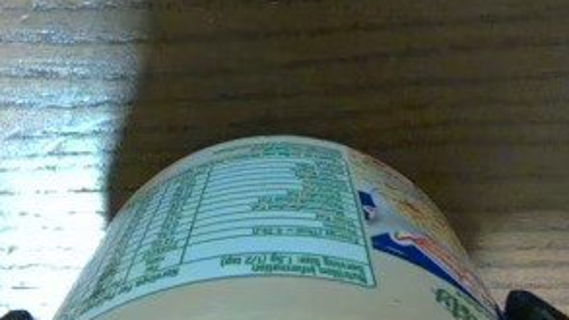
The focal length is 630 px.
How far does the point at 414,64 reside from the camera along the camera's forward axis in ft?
0.345

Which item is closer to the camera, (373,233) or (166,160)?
(373,233)

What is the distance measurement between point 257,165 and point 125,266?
2.5 centimetres

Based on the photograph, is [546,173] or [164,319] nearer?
[164,319]

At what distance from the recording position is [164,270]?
7.1 centimetres

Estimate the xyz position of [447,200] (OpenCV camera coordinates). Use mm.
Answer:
(29, 7, 113)

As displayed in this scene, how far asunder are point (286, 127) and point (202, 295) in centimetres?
4.9

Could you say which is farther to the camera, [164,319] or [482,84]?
[482,84]

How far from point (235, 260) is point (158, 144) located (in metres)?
0.046

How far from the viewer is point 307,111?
0.354 feet

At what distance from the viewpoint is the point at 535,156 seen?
0.110 metres

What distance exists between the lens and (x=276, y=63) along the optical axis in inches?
4.14

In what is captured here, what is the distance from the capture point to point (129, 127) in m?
0.109

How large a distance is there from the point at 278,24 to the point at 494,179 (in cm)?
4.6

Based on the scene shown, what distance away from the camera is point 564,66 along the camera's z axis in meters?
0.105

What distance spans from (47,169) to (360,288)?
0.069 m

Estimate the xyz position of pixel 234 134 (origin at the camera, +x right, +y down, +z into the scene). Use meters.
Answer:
(-0.009, -0.004, 0.109)

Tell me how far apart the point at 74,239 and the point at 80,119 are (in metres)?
0.023

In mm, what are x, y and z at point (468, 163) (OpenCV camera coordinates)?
(32, 1, 111)

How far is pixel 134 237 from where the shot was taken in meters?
0.083

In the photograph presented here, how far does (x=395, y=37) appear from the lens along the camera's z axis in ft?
0.340
